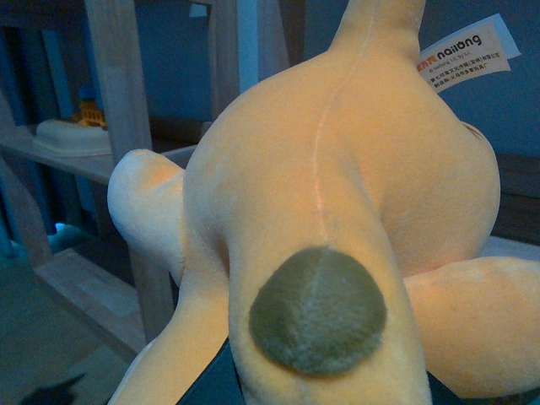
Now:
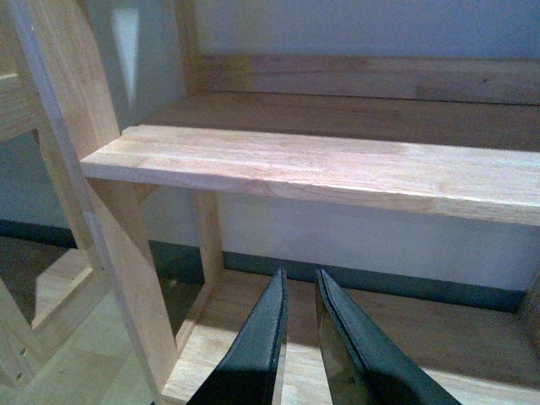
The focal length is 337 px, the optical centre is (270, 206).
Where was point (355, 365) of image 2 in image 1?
on the gripper
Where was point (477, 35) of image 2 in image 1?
out of view
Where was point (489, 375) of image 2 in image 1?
out of view
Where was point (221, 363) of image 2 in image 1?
on the gripper
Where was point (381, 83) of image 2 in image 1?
out of view
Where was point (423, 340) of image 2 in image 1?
out of view
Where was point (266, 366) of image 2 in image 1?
on the gripper
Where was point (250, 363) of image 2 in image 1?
on the gripper
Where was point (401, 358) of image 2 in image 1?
on the gripper
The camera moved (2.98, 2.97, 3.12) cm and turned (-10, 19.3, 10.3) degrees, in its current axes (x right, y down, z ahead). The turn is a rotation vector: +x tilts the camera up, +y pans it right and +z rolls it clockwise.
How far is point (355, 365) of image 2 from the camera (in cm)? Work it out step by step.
Same point in image 1: it moves with the camera, so can't triangulate
Depth by eye ≈ 6.6 cm
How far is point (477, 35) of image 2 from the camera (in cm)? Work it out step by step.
Same point in image 1: out of view, so can't triangulate
Depth by eye ≈ 45.2 cm
